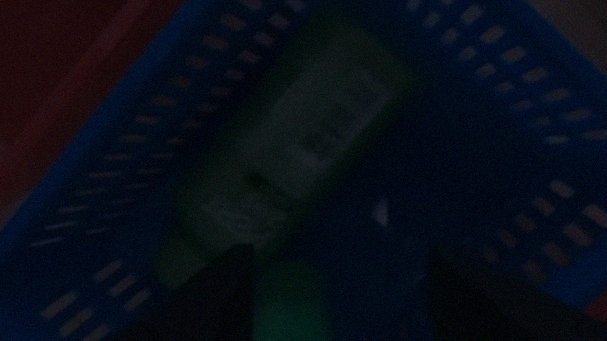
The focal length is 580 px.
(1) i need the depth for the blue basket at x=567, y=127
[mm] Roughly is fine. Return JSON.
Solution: {"answer_mm": 151}
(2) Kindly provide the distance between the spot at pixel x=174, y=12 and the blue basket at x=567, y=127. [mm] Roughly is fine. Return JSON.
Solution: {"answer_mm": 104}
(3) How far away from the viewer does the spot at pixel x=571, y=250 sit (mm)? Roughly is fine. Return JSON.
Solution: {"answer_mm": 142}
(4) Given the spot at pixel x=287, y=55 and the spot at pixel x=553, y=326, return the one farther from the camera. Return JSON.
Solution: {"answer": "spot at pixel x=287, y=55"}
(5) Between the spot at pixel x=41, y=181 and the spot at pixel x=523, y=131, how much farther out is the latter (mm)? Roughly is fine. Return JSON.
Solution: {"answer_mm": 27}
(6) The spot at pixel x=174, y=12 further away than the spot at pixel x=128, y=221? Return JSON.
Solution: {"answer": false}
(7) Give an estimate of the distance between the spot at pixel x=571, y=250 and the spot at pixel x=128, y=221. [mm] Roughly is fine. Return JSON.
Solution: {"answer_mm": 141}
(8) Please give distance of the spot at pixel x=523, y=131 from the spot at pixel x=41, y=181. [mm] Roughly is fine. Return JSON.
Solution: {"answer_mm": 137}
